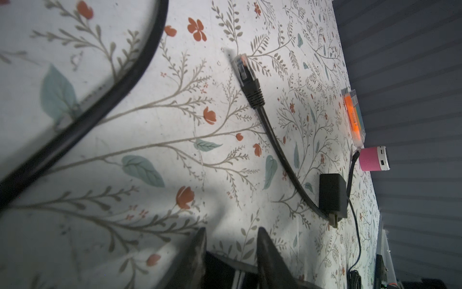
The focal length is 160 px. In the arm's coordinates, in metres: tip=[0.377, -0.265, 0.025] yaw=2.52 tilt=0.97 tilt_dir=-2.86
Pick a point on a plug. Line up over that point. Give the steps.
Plug: pixel (246, 75)
Going straight down, the gripper lands at: (214, 233)
Gap right in the picture ≈ 0.020 m
Gap up in the picture ≈ 0.111 m
Picture right, in the arm's axes = (cos(yaw), sin(yaw)) = (cos(2.52), sin(2.52)) = (-0.813, 0.582)
Picture up, in the arm's axes = (-sin(yaw), cos(yaw)) = (-0.582, -0.813)
Move = gap right × picture right + gap up × picture up = 0.020 × (-0.813, 0.582) + 0.111 × (-0.582, -0.813) = (-0.081, -0.079) m
Target = tip + move = (0.377, -0.265) + (-0.081, -0.079) = (0.296, -0.344) m
Distance to move = √((-0.081)² + (-0.079)²) = 0.113 m
Lined up already (within 0.02 m)? 0.113 ≥ 0.02, so no
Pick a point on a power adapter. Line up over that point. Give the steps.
Power adapter: pixel (332, 197)
Going straight down, the gripper lands at: (214, 233)
Gap right in the picture ≈ 0.184 m
Gap up in the picture ≈ 0.013 m
Picture right, in the arm's axes = (cos(yaw), sin(yaw)) = (cos(2.52), sin(2.52)) = (-0.813, 0.582)
Picture up, in the arm's axes = (-sin(yaw), cos(yaw)) = (-0.582, -0.813)
Move = gap right × picture right + gap up × picture up = 0.184 × (-0.813, 0.582) + 0.013 × (-0.582, -0.813) = (-0.157, 0.097) m
Target = tip + move = (0.377, -0.265) + (-0.157, 0.097) = (0.220, -0.168) m
Distance to move = √((-0.157)² + 0.097²) = 0.185 m
Lined up already (within 0.02 m)? 0.185 ≥ 0.02, so no
